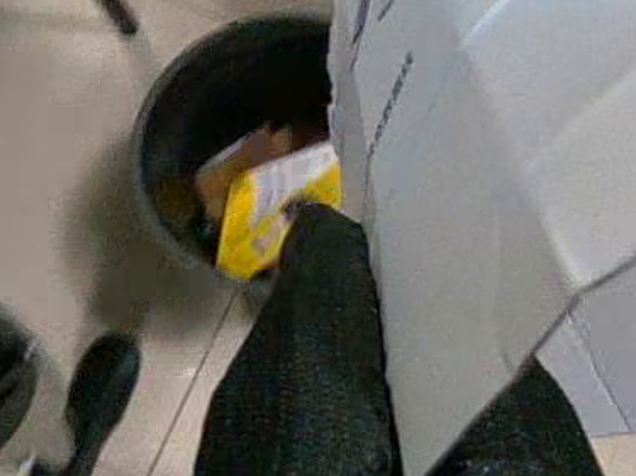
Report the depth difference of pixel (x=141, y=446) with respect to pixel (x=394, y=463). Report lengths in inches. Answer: 25.9 inches.
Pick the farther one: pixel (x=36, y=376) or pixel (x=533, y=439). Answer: Pixel (x=36, y=376).
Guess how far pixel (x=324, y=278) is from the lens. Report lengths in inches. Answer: 2.9 inches.
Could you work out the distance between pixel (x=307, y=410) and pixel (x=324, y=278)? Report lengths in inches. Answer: 0.7 inches.
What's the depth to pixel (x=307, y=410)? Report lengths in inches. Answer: 2.4 inches.
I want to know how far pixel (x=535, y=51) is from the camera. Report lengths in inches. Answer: 2.5 inches.
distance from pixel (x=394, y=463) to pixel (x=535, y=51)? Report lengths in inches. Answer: 1.6 inches.
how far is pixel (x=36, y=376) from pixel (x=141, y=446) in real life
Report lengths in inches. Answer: 11.0 inches.
